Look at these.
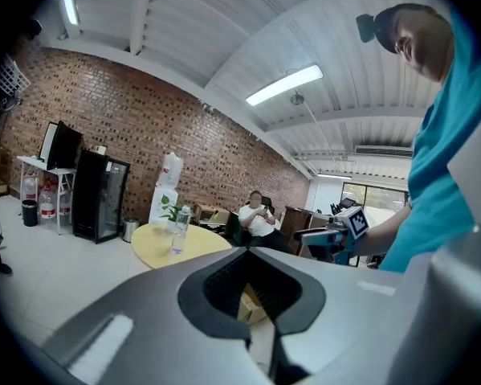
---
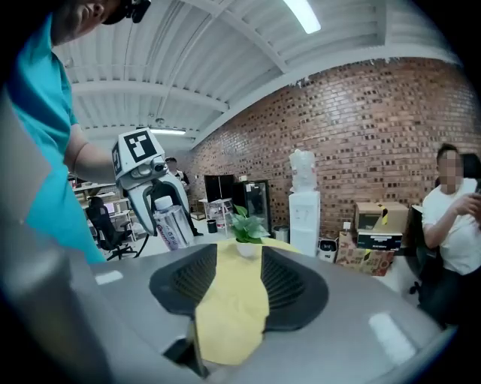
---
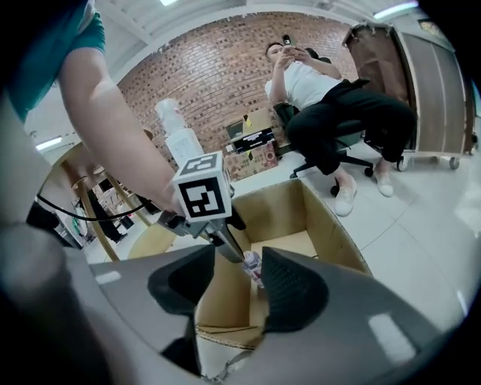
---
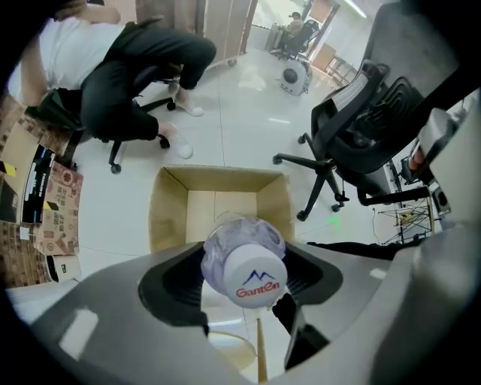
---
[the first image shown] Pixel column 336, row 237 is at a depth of 25.0 cm.
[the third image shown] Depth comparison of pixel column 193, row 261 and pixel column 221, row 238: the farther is pixel column 221, row 238.
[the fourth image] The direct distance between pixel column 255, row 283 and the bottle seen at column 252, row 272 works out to 1.1 cm.
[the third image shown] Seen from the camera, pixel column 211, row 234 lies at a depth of 18.2 cm.
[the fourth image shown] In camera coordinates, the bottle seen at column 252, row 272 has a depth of 6.7 cm.
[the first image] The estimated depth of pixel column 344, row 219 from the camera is 26.6 cm.
